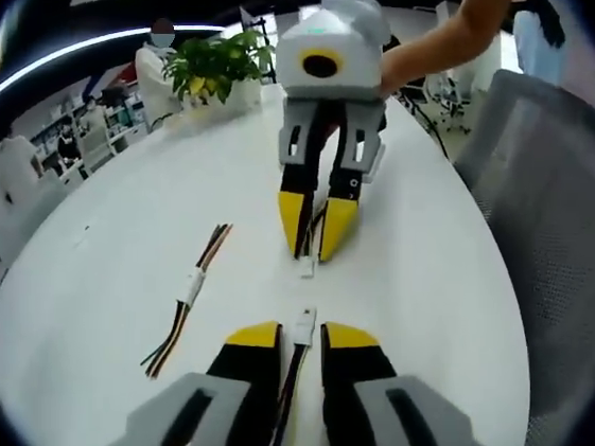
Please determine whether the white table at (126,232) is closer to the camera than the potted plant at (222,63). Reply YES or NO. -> YES
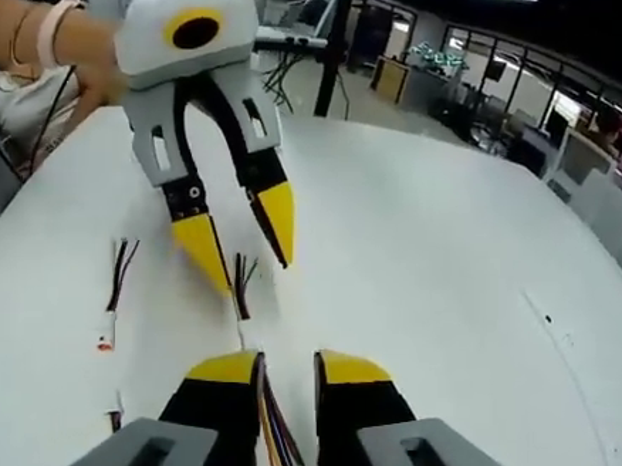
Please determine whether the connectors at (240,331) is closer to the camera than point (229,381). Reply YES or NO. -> NO
